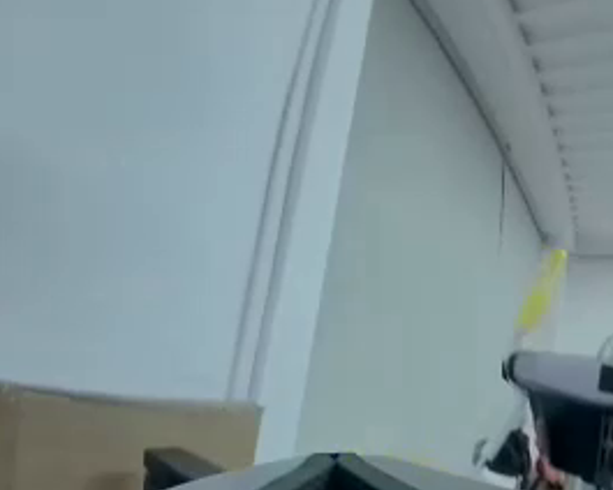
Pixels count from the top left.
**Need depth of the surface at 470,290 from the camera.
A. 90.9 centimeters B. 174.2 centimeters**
B

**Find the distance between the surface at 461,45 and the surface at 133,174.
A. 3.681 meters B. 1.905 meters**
B

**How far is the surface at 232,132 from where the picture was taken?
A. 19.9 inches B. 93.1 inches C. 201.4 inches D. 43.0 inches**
A

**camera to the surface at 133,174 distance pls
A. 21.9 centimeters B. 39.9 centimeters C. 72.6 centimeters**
B

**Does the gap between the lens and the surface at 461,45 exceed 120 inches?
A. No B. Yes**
A

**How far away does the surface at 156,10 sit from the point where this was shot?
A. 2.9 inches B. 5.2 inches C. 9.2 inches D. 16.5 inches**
D

